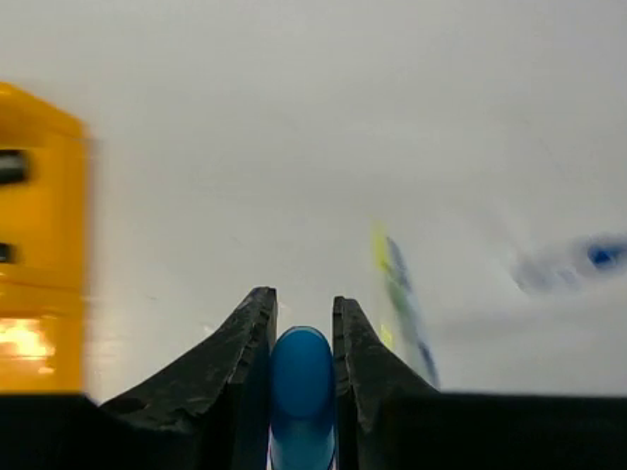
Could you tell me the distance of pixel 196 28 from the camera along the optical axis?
474 mm

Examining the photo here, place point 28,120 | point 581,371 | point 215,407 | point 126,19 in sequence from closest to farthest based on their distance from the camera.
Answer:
point 215,407 → point 28,120 → point 126,19 → point 581,371

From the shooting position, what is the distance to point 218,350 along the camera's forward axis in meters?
0.102

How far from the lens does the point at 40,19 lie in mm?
432

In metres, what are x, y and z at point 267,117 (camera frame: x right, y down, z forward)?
(-0.039, -0.100, 0.476)

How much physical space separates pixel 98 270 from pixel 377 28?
341mm

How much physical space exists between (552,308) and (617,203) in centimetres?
15.6

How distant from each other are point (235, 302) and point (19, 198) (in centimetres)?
17.0

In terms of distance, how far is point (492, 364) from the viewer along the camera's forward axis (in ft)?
1.605

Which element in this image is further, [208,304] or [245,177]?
[245,177]

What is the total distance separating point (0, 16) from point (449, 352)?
44.7 centimetres

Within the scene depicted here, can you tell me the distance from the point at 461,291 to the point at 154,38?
1.115 ft

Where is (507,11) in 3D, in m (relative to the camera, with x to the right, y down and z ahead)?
(0.213, -0.244, 0.602)

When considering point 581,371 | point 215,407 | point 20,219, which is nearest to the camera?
point 215,407

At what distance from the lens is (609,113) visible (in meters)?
0.618

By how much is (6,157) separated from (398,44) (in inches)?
14.12

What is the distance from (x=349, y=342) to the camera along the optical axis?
0.105 metres

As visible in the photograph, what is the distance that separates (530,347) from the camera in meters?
0.506

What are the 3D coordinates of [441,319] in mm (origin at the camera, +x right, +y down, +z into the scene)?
(112, 74, 483)

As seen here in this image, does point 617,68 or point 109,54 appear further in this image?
point 617,68

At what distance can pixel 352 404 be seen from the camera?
78mm

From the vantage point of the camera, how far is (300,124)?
0.484m

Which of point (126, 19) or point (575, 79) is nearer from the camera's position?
point (126, 19)
